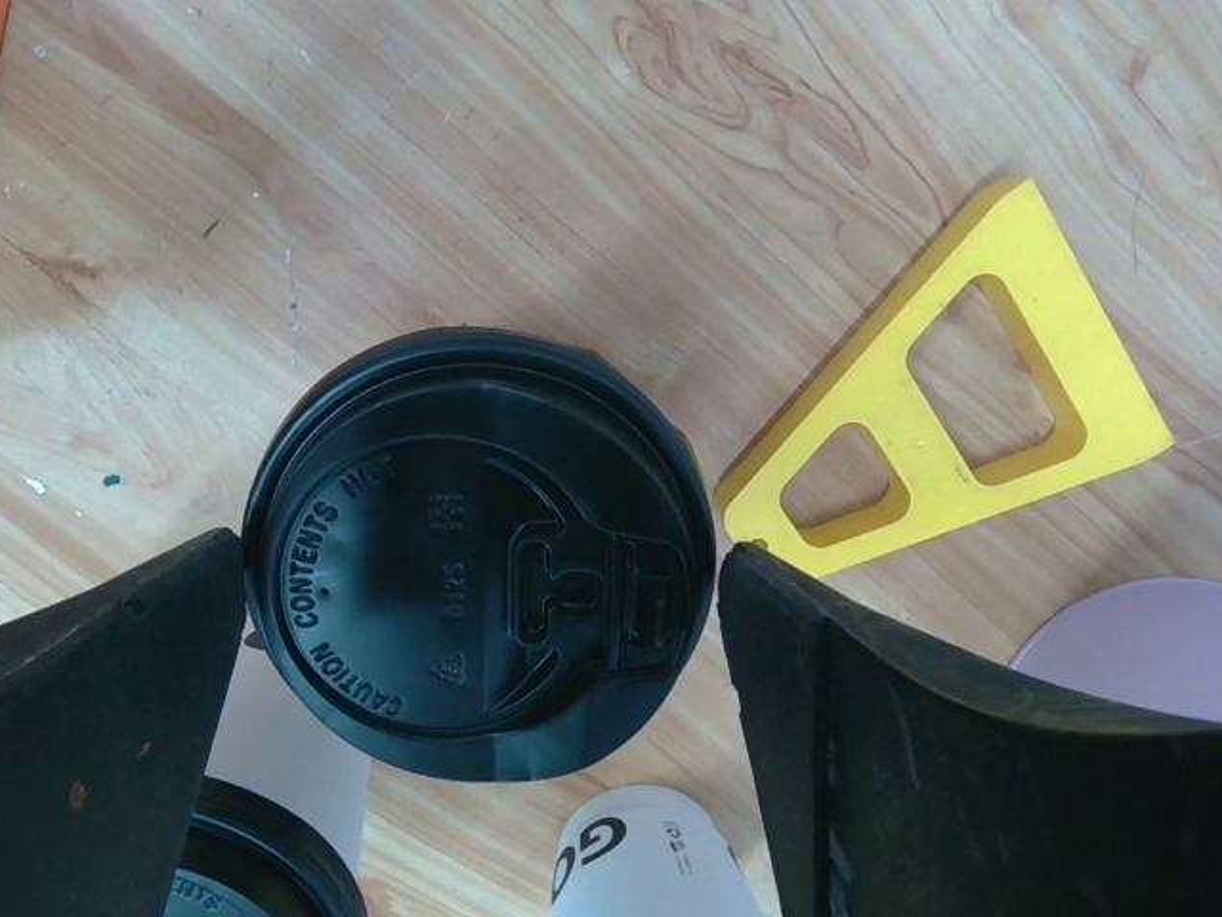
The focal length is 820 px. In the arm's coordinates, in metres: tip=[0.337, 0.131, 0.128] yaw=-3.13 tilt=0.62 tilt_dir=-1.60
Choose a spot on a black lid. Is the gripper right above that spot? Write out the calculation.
Black lid: at (478, 533)
Going straight down, the gripper lands at: (480, 552)
Gap right in the image ~ 0.000 m
Gap up in the image ~ 0.006 m
Image right, in the arm's axes = (cos(yaw), sin(yaw)) = (cos(-3.13), sin(-3.13)) = (-1.000, -0.012)
Image up, in the arm's axes = (-sin(yaw), cos(yaw)) = (0.012, -1.000)
Move = gap right * image right + gap up * image up = 0.000 * (-1.000, -0.012) + 0.006 * (0.012, -1.000) = (0.000, -0.006) m
Target = tip + move = (0.337, 0.131) + (0.000, -0.006) = (0.337, 0.125) m
Distance to move = sqrt(0.000**2 + (-0.006)**2) = 0.006 m
Lined up (within 0.02 m)? 0.006 < 0.02, so yes
